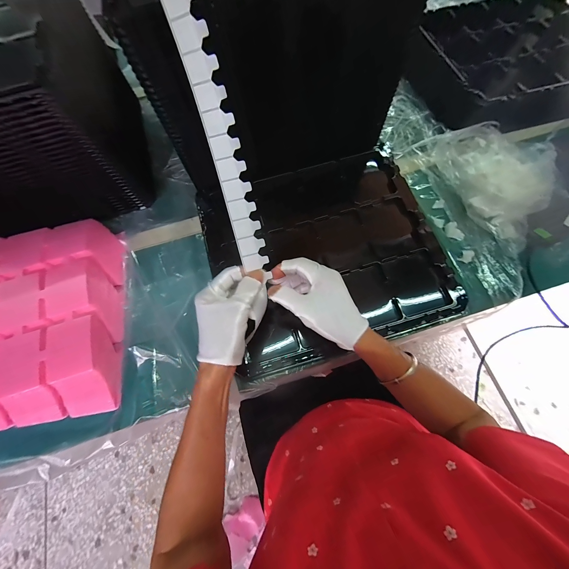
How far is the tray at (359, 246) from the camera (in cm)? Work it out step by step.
Endpoints: (211, 273), (423, 216)
Real size ≈ 36.8 cm
Size in the image = √((423 - 211)² + (273 - 216)²) = 220 px
Focal length ≈ 250 px
Depth = focal length × real size / size in the image = 250 × 36.8 / 220 = 41.8 cm
